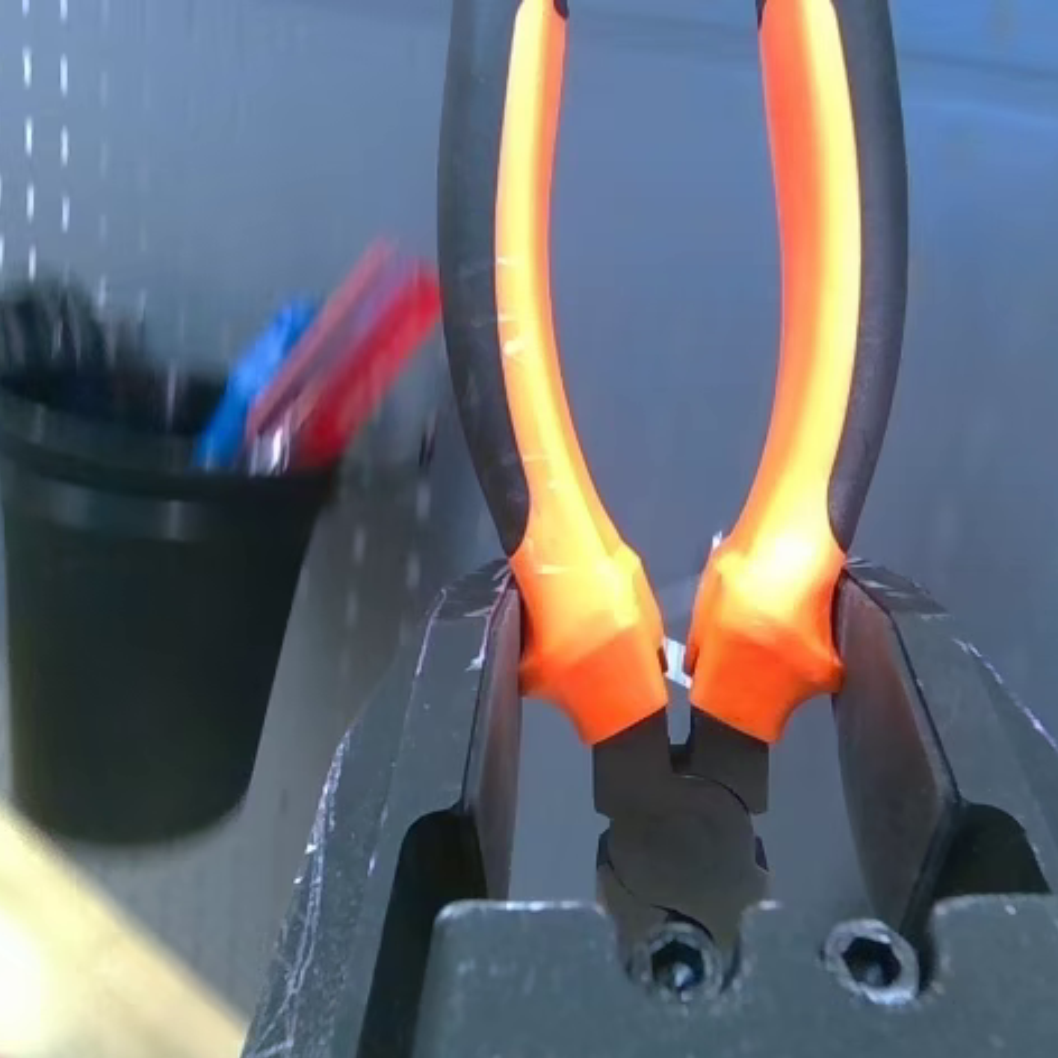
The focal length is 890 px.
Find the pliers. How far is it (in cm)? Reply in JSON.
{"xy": [682, 857], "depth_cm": 11.3}
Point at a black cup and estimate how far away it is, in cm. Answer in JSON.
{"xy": [153, 570], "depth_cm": 20.3}
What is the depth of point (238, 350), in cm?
31.0
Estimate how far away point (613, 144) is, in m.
0.223
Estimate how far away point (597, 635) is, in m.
0.106
